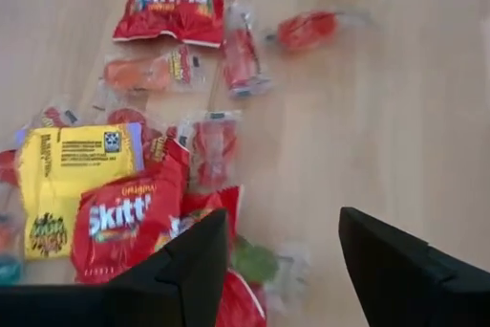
lateral move to align with the yellow packet near [73, 158] (cm; count right as positive) = -12
forward gap from the fingertips along the gripper's pointing direction to the yellow packet near [73, 158] (cm) = 7
